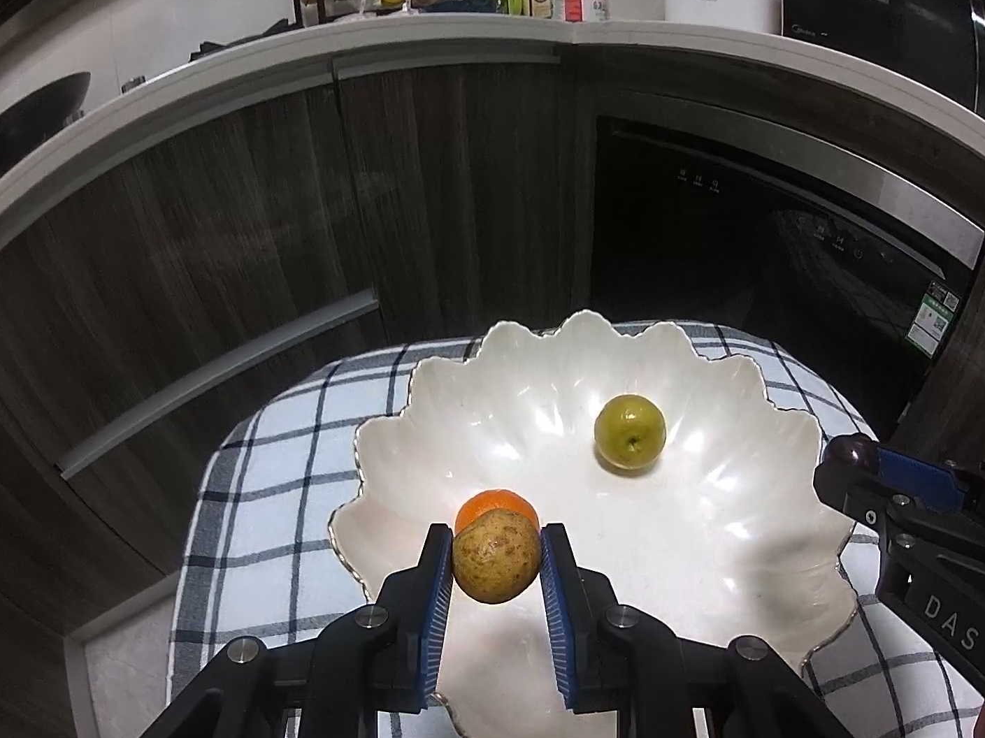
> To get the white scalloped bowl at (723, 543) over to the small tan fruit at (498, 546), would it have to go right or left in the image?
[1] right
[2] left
[2] left
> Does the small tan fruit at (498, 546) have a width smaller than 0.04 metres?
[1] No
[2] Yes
[2] Yes
